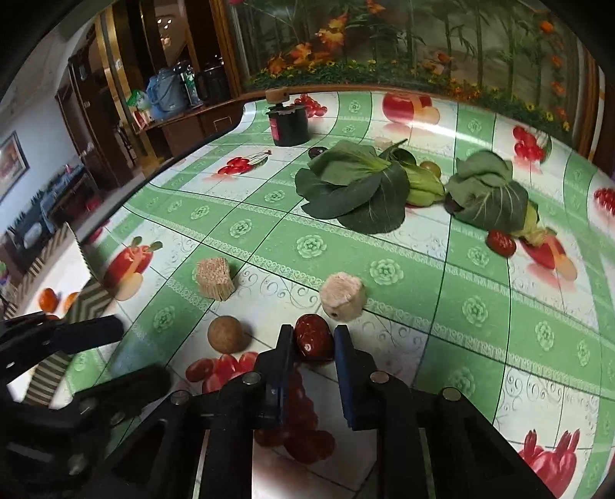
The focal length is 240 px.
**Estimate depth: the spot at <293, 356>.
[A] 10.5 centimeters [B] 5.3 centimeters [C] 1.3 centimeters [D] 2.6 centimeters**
[A] 10.5 centimeters

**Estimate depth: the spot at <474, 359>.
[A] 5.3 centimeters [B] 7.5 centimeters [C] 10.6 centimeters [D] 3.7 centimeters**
[C] 10.6 centimeters

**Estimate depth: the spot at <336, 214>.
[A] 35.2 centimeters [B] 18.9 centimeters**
[B] 18.9 centimeters

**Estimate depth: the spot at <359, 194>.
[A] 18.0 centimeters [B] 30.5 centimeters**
[A] 18.0 centimeters

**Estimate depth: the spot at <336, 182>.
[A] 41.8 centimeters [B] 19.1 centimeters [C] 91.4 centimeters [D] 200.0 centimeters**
[B] 19.1 centimeters

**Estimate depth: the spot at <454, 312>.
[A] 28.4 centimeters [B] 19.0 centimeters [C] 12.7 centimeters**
[C] 12.7 centimeters

